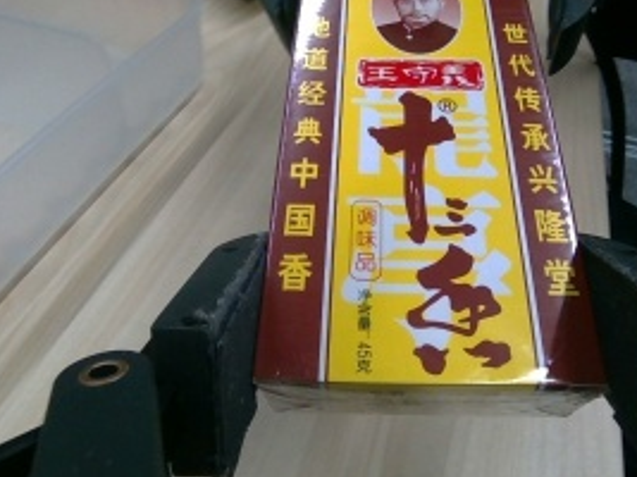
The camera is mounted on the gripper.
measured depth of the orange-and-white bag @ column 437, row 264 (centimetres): no orange-and-white bag in view
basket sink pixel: not found
depth reading for the spot at column 335, row 270 (centimetres): 8.2
d(the spot at column 530, row 468, the spice box @ column 413, row 180) (centimetres): 13.0
